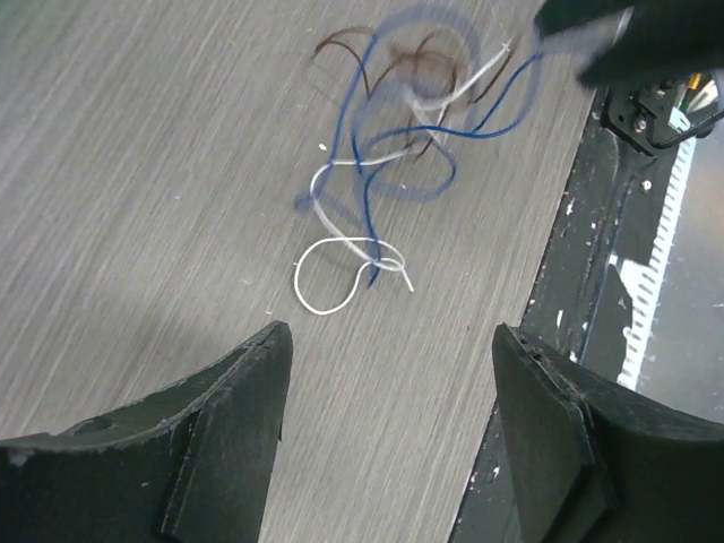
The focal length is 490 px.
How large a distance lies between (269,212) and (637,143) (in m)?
0.335

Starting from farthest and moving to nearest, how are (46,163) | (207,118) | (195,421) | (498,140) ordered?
(498,140) > (207,118) > (46,163) > (195,421)

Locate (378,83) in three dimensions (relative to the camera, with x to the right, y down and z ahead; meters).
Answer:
(0.012, -0.134, 0.349)

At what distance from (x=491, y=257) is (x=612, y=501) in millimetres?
312

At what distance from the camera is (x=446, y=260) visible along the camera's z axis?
0.351m

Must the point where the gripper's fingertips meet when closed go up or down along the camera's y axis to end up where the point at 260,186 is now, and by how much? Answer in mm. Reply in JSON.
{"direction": "up", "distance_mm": 72}

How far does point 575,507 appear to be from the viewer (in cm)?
7.5

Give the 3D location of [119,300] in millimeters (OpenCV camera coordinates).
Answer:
(-132, 16, 281)

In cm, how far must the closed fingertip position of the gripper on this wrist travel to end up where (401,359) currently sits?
18.8

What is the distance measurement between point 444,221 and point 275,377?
0.825 feet

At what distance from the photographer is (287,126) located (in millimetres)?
324

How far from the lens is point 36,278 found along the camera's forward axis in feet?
0.886

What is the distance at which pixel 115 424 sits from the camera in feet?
0.254

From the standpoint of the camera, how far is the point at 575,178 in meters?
0.401

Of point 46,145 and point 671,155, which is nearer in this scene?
point 46,145

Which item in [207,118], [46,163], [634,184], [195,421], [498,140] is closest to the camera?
[195,421]

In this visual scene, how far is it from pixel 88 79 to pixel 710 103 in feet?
1.804

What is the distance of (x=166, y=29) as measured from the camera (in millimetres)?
306

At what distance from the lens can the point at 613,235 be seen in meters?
0.406

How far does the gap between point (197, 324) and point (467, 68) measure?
273 millimetres

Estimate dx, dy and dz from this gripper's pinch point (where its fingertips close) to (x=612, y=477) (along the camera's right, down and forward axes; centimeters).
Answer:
(2.3, 0.9, -8.6)

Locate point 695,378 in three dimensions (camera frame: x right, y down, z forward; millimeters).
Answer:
(305, 98, 419)

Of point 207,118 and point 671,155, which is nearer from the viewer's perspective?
point 207,118

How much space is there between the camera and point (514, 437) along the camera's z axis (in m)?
0.115

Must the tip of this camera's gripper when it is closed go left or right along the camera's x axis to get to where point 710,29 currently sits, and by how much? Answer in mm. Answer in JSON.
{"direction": "right", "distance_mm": 133}

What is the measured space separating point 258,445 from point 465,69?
13.67 inches

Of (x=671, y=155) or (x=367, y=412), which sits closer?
(x=367, y=412)
